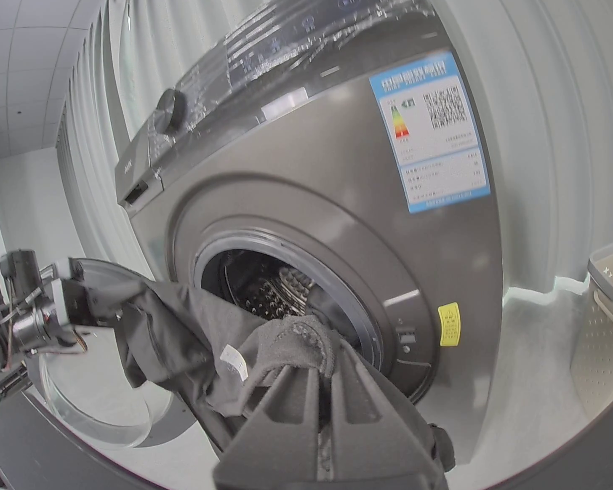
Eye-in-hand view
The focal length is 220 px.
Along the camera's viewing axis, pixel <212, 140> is 21.5 centimetres out.
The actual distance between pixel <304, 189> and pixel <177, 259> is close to 30.0 centimetres.
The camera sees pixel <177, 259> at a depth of 36.9 centimetres.
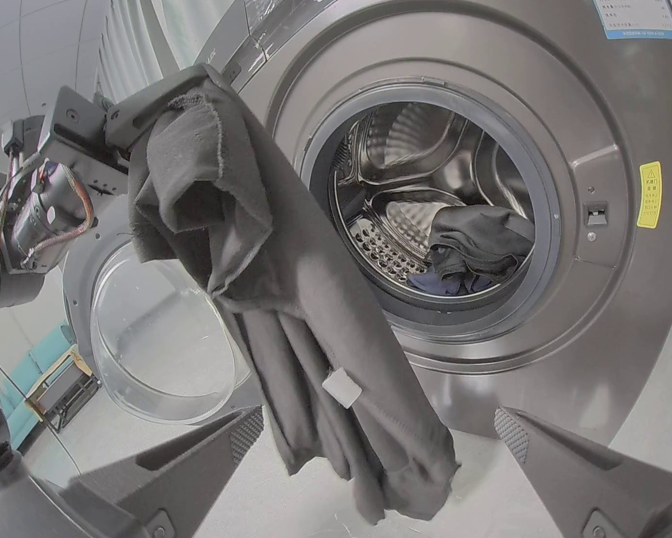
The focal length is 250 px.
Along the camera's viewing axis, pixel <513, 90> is 14.3 centimetres out.
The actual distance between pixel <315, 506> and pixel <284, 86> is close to 75.4 centimetres.
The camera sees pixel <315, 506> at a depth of 42.6 centimetres.
